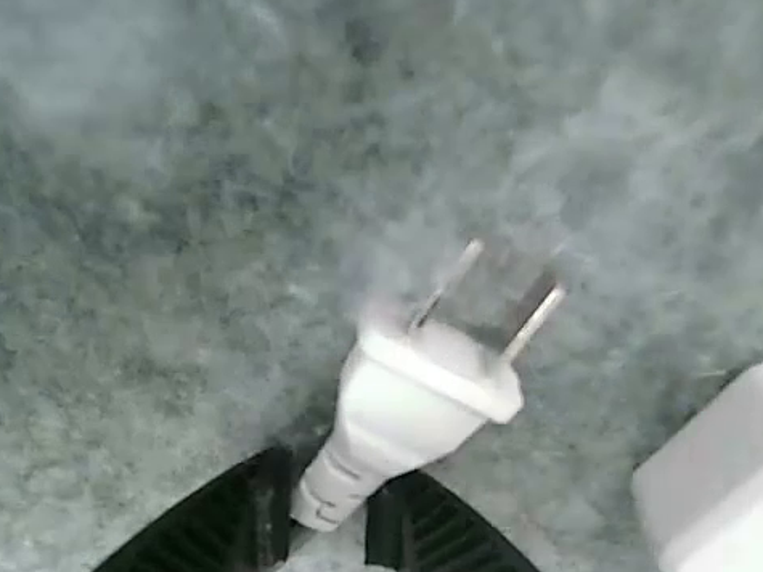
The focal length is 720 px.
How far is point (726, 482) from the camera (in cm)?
9.4
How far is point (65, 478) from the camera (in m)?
0.12
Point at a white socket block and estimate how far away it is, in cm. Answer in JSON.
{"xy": [746, 495], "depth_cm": 9.2}
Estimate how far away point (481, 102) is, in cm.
8.4
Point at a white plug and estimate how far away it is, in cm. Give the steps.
Location: (421, 384)
Edge pixels: (368, 307), (455, 448)
Size in the image = √((455 − 368)² + (448 − 307)²) = 166 px
True size ≈ 2.2 cm
Depth = focal length × true size / size in the image = 720 × 2.2 / 166 = 9.5 cm
